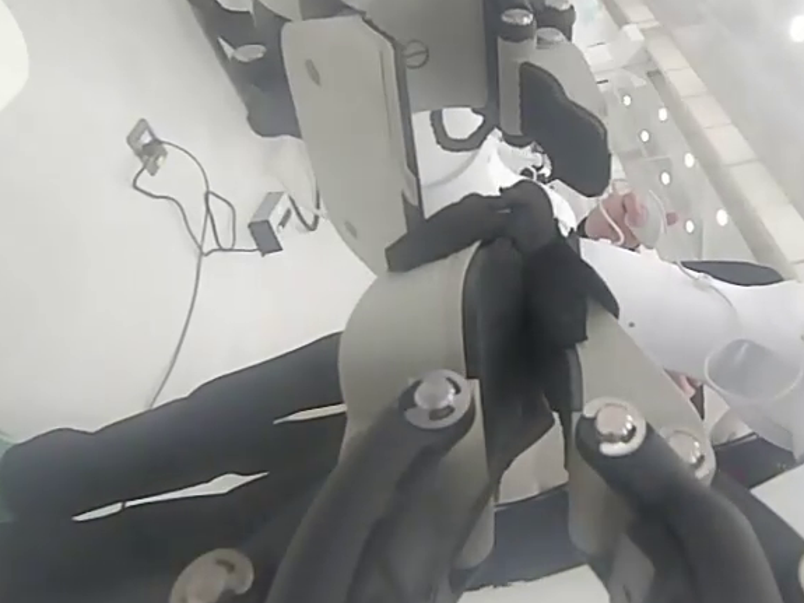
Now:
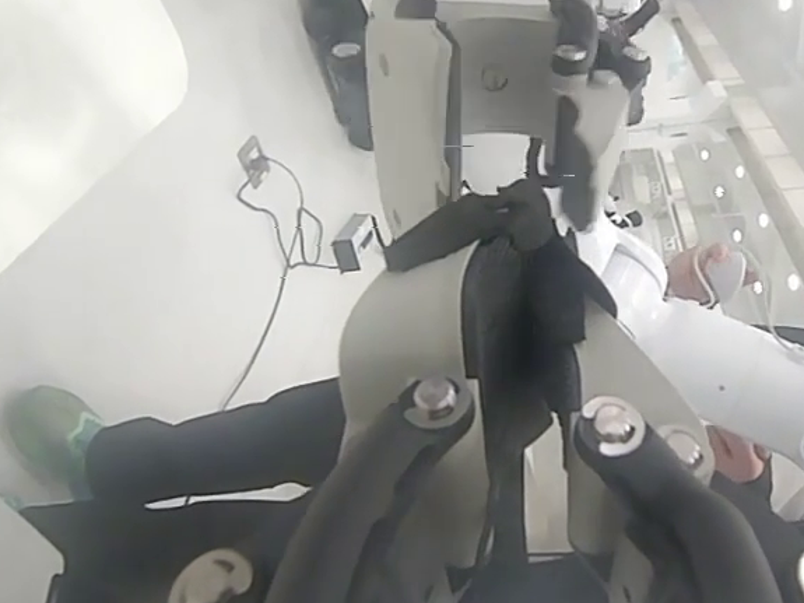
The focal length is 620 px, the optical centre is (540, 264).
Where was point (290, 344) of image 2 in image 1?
[215, 335]
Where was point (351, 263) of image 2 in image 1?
[271, 244]
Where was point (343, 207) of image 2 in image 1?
[255, 186]
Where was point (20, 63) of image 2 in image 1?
out of view
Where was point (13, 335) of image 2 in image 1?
out of view
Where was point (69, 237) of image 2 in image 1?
out of view
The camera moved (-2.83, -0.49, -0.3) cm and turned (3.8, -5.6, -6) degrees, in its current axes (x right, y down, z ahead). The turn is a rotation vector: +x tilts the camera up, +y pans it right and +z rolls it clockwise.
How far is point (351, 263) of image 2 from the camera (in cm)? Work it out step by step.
Match in image 1: (271, 244)
Lens distortion: small
Corrected for the turn = (271, 244) rotated by (-3.8, 5.6, 6) degrees = (342, 261)
Parallax in x = 342 − 351 = -9 px, too small to triangulate
Depth by eye ≈ 230.1 cm
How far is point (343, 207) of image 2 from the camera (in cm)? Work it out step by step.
Match in image 1: (255, 186)
Lens distortion: small
Corrected for the turn = (255, 186) rotated by (-3.8, 5.6, 6) degrees = (334, 205)
Parallax in x = 334 − 343 = -9 px, too small to triangulate
Depth by eye ≈ 233.5 cm
